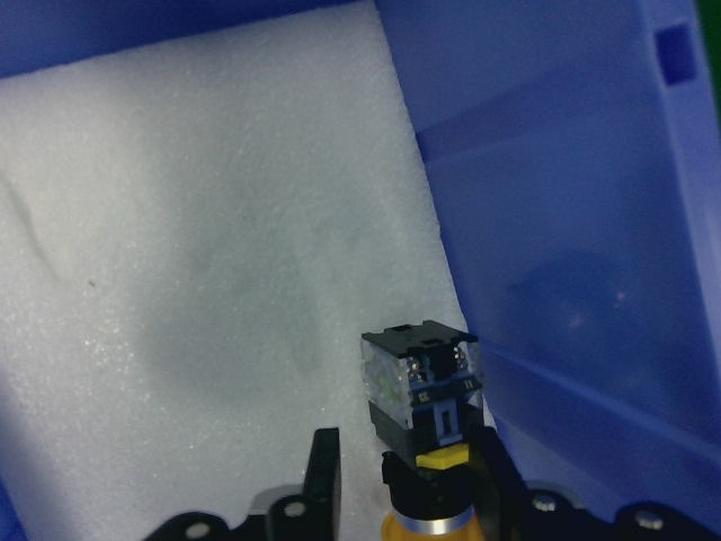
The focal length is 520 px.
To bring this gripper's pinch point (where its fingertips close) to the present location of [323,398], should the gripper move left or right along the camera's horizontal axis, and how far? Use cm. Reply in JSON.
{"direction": "left", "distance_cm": 2.7}

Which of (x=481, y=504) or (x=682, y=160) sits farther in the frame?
(x=481, y=504)

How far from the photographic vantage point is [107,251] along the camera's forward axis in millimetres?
173

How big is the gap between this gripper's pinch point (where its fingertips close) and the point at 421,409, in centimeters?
1.6

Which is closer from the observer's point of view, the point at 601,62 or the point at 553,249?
the point at 601,62

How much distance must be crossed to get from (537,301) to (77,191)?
0.150 meters

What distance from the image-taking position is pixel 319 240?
0.190 meters

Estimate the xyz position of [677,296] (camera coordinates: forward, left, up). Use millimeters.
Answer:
(107, -64, -5)

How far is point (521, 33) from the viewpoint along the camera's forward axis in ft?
0.405

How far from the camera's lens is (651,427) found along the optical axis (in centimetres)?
12.6

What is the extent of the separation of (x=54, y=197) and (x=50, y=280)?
0.087 ft

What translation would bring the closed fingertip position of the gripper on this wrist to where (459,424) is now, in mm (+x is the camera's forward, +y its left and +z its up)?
(10, -19, 8)

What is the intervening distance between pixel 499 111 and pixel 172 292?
12.0cm

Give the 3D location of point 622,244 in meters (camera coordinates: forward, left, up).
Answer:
(0.116, -0.057, 0.006)

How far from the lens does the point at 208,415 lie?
184 millimetres

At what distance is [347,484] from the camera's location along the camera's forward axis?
0.198 m

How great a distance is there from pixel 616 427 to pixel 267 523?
93 mm

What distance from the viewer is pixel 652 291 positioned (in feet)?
0.368

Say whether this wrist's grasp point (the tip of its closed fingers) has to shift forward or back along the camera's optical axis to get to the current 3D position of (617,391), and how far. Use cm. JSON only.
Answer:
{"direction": "back", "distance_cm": 2.6}

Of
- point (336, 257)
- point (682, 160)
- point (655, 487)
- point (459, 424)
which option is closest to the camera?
point (682, 160)

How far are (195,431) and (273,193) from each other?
0.088 meters

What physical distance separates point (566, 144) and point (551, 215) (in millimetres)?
21

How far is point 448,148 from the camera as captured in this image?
17.6cm

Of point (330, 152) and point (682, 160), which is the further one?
point (330, 152)

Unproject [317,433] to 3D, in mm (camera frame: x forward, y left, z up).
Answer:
(154, 14, -47)

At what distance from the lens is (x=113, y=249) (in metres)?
0.173

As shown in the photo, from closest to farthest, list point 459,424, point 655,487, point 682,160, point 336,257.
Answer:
point 682,160 → point 655,487 → point 459,424 → point 336,257
